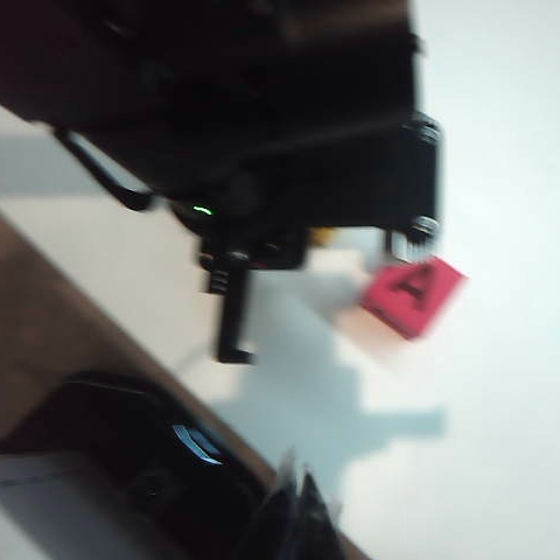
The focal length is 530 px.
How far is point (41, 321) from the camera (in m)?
1.101
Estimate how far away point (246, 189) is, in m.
0.212
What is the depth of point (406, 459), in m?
0.379
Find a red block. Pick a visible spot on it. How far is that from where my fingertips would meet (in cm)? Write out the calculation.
Where the fingertips would meet: pixel (298, 484), depth: about 9.6 cm
Red block: pixel (407, 294), depth: about 35.1 cm
Forward = object depth - fingertip depth = 35.1 - 9.6 = 25.5 cm
Right of the fingertips: about 4.8 cm
Down from the fingertips: about -2.6 cm
Total distance = sqrt(forward^2 + right^2 + down^2) = sqrt(25.5^2 + 4.8^2 + (-2.6)^2) = 26.1 cm
